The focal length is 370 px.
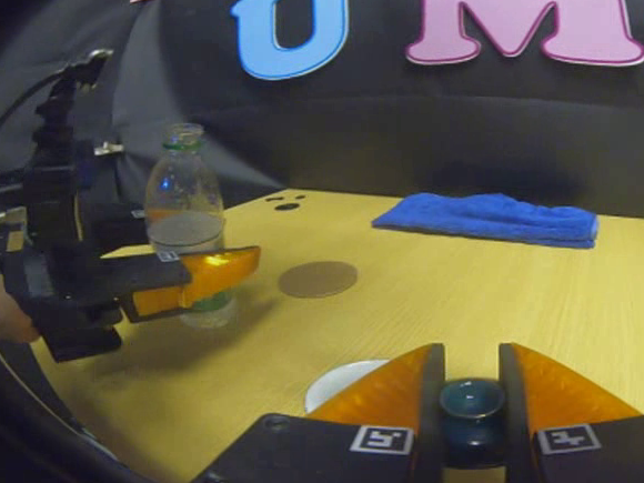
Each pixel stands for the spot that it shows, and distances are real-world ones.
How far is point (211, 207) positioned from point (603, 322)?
391mm

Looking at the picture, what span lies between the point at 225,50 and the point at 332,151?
1.558 ft

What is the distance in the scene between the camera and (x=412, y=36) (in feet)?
1.723

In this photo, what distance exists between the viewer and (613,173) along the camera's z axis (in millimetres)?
424

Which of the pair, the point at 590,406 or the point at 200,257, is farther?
the point at 200,257

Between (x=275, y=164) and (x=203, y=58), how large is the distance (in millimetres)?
458

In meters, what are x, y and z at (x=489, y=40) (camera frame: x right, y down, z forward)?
(0.238, -0.376, 0.444)

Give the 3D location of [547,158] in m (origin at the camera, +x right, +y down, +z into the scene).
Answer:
(0.370, -0.162, 0.490)

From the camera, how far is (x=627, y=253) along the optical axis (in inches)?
13.86

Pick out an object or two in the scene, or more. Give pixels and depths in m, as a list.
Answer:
- worktop [600,311]: 0.274 m
- teacup lid [471,402]: 0.096 m
- coaster [318,280]: 0.486 m

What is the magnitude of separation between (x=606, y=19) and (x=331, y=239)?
613mm

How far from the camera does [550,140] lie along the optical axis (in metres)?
0.470

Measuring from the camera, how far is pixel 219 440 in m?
0.255

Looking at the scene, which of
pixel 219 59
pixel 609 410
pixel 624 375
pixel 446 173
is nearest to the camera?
pixel 609 410

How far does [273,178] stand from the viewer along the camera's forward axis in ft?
3.147

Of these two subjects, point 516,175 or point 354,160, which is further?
point 354,160

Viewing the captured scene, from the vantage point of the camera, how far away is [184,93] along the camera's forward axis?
1.044 m

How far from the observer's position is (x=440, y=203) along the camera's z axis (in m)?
0.634
